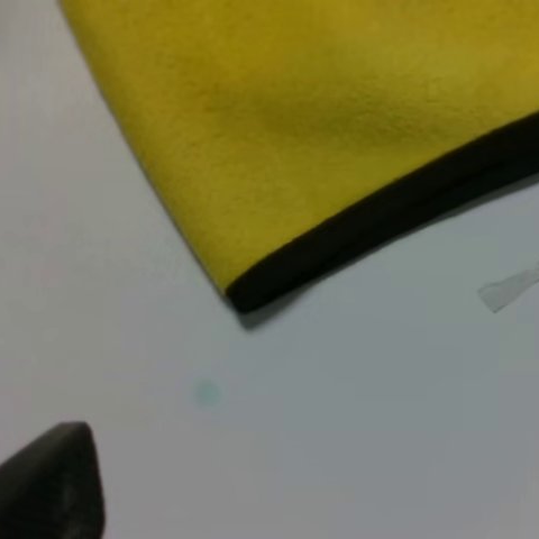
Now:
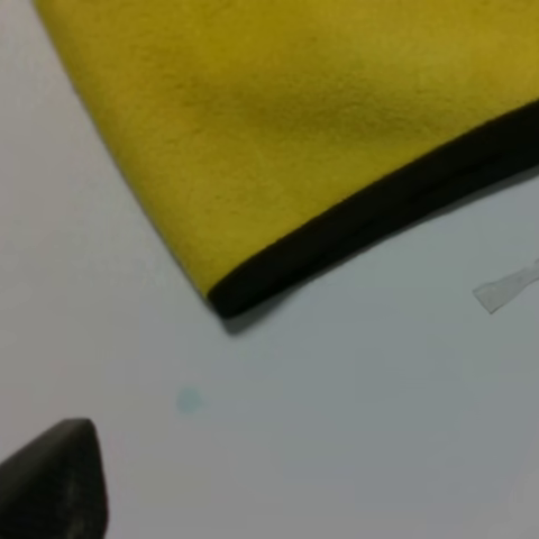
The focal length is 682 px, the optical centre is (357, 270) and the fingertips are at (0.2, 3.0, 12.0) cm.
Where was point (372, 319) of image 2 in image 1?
[382, 316]
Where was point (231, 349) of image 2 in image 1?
[247, 344]
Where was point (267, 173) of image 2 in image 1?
[284, 176]
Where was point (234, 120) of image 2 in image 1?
[253, 125]
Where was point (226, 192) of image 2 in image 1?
[245, 193]
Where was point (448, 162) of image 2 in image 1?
[456, 168]
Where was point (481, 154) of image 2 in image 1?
[486, 161]
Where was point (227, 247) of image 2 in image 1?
[245, 245]
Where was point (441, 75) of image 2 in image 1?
[450, 86]
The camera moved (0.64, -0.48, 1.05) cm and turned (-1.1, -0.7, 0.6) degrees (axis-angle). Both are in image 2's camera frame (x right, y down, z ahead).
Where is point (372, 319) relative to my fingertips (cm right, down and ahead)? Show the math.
Match in image 1: (382, 316)
Lens distortion: small
Without the rotation = (382, 316) rotated by (1.1, 0.7, -0.6) degrees = (391, 303)
Shift in x = 391 - 372 = 19 px
Pixels from centre = 391 - 357 = 34 px
Depth = (focal length * move right - pixels from centre * move ahead) / shift = (682 * 0.64 - 34 * 1.05) / 19 = (436.48 - 35.7) / 19 = 400.78 / 19 = 21.1 cm
Right of the camera = (x - centre x) * depth / focal length = (372 - 357) * 21.1 / 682 = 0.5 cm
Down from the camera = (y - centre y) * depth / focal length = (319 - 270) * 21.1 / 682 = 1.5 cm
Offset = (right, down, depth) - fingertips = (0.5, 1.5, 21.1) - (0.2, 3.0, 12.0) = (0.3, -1.5, 9.1) cm
Is that point where the fingertips would close? no
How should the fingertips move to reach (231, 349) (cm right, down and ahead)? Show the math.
Match in image 1: (247, 344)
Lens distortion: small
Without the rotation = (247, 344) rotated by (1.1, 0.7, -0.6) degrees = (256, 332)
Shift in x = 256 - 231 = 25 px
Pixels from centre = 256 - 357 = -101 px
Depth = (focal length * move right - pixels from centre * move ahead) / shift = (682 * 0.64 - (-101) * 1.05) / 25 = (436.48 - (-106.05)) / 25 = 542.53 / 25 = 21.7 cm
Right of the camera = (x - centre x) * depth / focal length = (231 - 357) * 21.7 / 682 = -4.0 cm
Down from the camera = (y - centre y) * depth / focal length = (349 - 270) * 21.7 / 682 = 2.5 cm
Offset = (right, down, depth) - fingertips = (-4.0, 2.5, 21.7) - (0.2, 3.0, 12.0) = (-4.2, -0.5, 9.7) cm
Is that point where the fingertips would close? no
